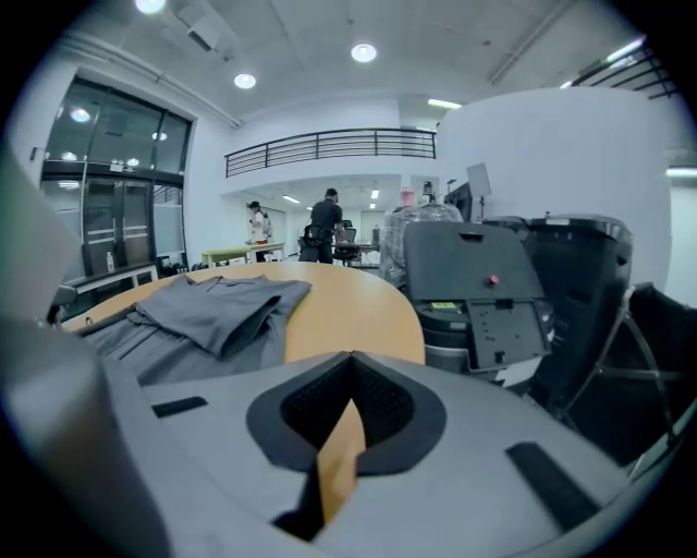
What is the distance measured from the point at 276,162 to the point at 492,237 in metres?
5.162

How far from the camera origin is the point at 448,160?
278.7 centimetres

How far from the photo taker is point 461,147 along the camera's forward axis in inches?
87.74

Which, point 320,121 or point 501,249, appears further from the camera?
point 320,121

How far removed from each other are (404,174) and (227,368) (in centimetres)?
436.0

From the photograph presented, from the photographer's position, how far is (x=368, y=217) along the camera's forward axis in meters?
7.407

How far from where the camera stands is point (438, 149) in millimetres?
3150

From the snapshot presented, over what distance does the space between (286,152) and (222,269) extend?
4631 mm

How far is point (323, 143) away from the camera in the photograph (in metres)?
3.610

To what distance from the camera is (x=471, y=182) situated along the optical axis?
1632mm

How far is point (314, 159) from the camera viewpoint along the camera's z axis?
3634 millimetres

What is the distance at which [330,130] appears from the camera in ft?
11.481

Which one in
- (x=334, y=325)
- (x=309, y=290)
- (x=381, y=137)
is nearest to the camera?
(x=334, y=325)

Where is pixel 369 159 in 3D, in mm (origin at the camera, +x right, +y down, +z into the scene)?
(439, -2721, 3496)

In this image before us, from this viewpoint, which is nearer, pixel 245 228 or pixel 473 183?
pixel 473 183

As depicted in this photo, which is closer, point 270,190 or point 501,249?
point 501,249

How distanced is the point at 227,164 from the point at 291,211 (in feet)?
12.749

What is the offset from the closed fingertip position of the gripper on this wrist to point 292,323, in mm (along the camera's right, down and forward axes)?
(-95, 34, 160)

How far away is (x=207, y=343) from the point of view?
161 millimetres

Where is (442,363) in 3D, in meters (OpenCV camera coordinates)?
(0.224, 0.224, 0.344)

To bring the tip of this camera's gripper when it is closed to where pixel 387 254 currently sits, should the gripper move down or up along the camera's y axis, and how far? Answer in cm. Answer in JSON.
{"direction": "up", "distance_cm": 18.5}

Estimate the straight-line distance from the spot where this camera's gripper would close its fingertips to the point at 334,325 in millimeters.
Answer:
165

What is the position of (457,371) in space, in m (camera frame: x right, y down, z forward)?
(0.266, 0.246, 0.332)

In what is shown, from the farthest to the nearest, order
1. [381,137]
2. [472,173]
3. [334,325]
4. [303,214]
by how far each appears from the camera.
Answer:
[303,214]
[381,137]
[472,173]
[334,325]

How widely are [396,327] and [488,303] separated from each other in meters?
0.301

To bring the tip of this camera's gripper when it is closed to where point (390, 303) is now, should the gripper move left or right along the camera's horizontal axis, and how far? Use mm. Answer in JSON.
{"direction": "right", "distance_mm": 91}

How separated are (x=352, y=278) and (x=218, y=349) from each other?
0.422m
